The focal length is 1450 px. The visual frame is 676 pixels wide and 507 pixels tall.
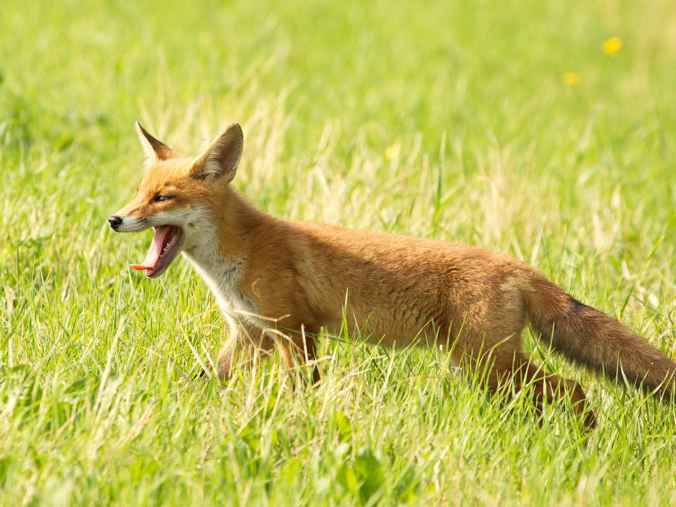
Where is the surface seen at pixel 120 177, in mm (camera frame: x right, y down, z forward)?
(-1887, -662, 12616)

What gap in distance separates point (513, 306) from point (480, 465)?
1630mm

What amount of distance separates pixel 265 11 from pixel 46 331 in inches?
829

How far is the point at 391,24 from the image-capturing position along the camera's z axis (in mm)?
28840

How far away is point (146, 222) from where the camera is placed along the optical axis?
7628mm

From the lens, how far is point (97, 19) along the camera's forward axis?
23513mm

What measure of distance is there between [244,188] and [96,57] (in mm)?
7128

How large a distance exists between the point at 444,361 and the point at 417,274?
0.69 m

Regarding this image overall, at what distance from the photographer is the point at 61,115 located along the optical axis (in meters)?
15.1

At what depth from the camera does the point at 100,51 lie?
2020cm

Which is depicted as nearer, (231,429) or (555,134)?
(231,429)

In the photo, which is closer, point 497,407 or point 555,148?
point 497,407

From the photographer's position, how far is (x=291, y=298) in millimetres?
8009

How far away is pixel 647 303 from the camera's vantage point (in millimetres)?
9790

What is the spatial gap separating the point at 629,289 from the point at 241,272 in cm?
373

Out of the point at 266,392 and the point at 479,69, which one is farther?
the point at 479,69

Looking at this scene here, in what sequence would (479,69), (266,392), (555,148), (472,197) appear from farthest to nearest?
1. (479,69)
2. (555,148)
3. (472,197)
4. (266,392)

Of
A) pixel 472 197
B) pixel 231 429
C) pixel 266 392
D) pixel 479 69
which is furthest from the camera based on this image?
pixel 479 69

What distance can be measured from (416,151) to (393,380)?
6040 mm

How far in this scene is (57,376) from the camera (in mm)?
6434

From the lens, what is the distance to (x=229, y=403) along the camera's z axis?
6920 mm

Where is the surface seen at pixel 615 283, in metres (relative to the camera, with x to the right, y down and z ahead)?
(2.07, 0.22, 10.84)

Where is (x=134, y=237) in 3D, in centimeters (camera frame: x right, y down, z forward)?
(-147, -12, 1052)
